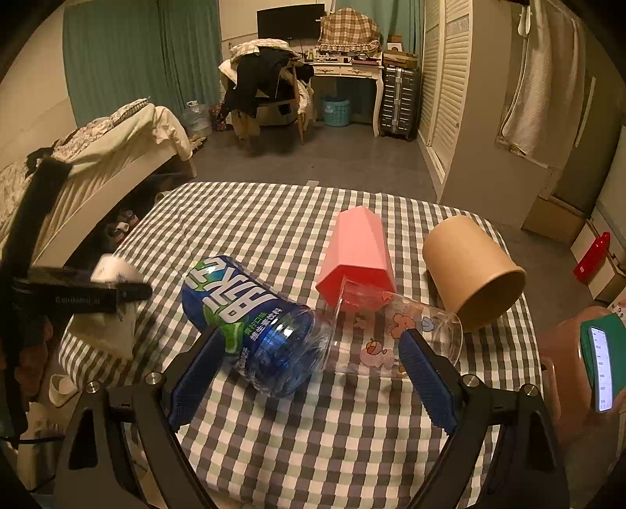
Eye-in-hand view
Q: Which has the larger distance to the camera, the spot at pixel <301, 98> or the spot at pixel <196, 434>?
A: The spot at pixel <301, 98>
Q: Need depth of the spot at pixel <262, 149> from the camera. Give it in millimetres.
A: Around 1793 mm
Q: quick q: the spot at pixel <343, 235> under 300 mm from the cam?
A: Yes
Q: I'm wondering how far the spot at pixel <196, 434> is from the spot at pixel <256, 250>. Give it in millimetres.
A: Around 204 mm
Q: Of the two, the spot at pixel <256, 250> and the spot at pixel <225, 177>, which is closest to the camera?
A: The spot at pixel <256, 250>
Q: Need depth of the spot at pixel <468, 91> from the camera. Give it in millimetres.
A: Around 685 mm
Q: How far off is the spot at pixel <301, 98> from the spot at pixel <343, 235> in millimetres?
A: Around 1770 mm
